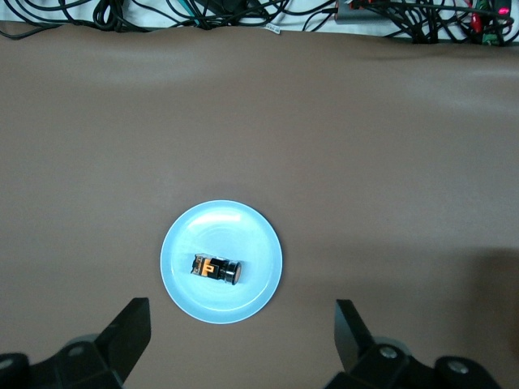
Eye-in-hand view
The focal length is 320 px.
Q: The blue plate at (224, 228) is to the right of the end effector, true? (yes/no)
A: no
